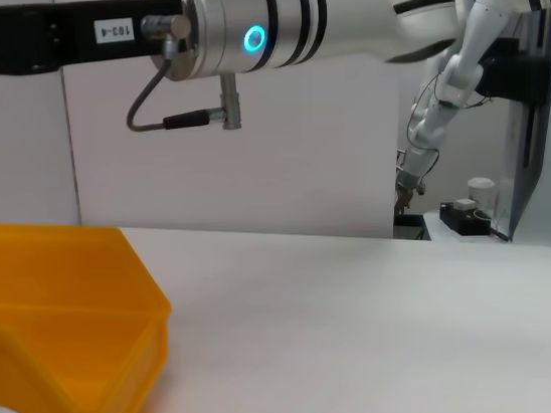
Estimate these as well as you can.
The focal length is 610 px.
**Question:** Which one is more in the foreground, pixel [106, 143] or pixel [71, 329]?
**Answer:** pixel [71, 329]

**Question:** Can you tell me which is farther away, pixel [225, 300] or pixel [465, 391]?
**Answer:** pixel [225, 300]

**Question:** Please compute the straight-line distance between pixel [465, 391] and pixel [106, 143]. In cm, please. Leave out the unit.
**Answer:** 52.3

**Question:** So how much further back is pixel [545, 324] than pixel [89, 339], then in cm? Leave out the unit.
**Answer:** 8.8

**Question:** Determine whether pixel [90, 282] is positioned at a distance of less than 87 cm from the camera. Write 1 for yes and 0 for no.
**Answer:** 1

